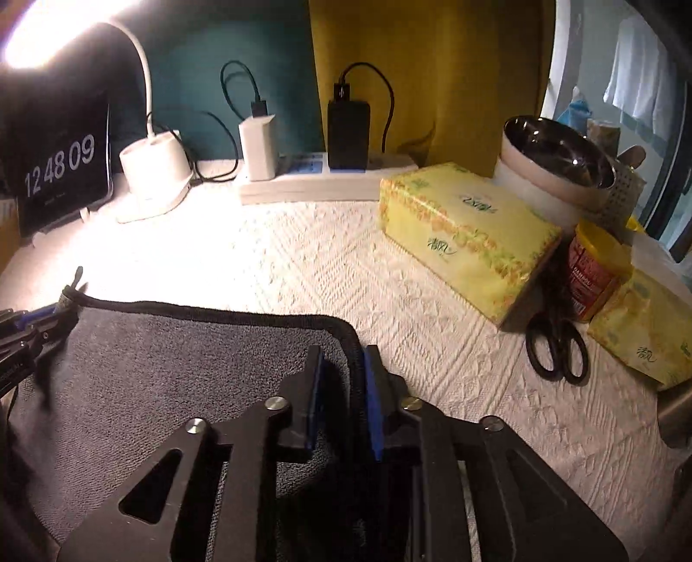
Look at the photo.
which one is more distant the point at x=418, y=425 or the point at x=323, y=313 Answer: The point at x=323, y=313.
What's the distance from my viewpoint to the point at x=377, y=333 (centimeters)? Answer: 15.3cm.
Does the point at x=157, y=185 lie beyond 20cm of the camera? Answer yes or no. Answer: Yes.
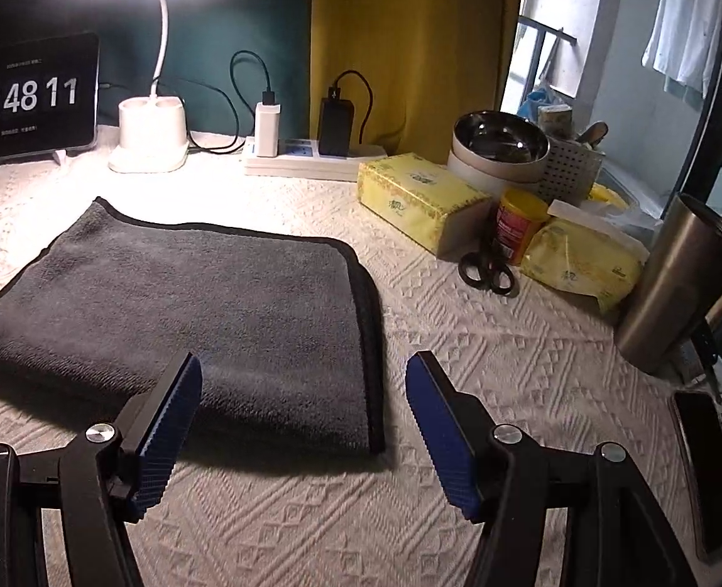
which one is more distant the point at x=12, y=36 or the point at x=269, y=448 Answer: The point at x=12, y=36.
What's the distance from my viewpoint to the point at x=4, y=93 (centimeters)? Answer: 31.3cm.
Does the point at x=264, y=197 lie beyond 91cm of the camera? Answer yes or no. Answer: No.
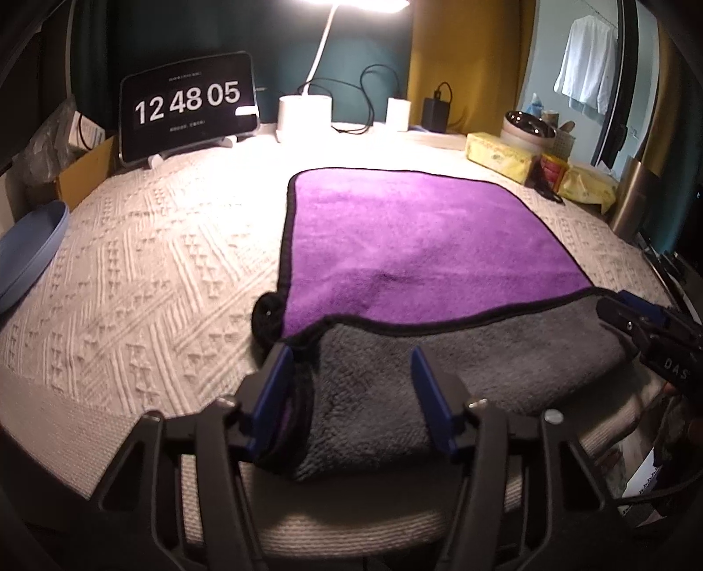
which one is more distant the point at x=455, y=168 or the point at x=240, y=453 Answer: The point at x=455, y=168.
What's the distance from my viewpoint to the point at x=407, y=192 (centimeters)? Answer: 27.5cm.
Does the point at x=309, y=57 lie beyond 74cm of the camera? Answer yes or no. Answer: No.
